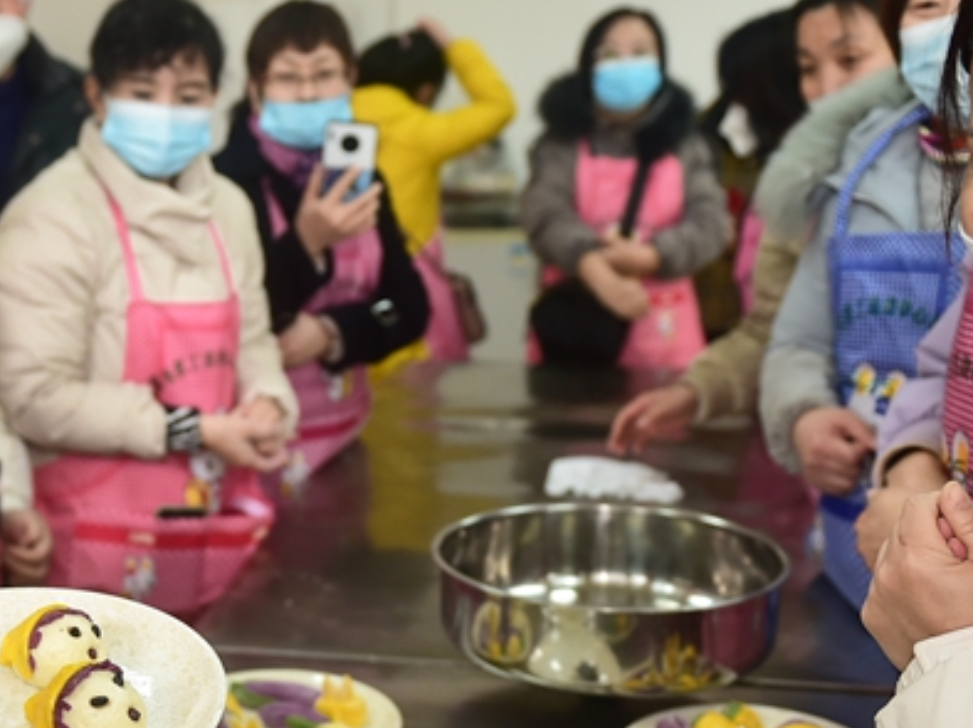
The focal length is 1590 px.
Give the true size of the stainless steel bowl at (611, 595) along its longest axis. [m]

0.29 m.

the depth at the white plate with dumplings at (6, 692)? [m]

0.99 m.

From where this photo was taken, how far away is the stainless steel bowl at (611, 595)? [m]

1.48 m.

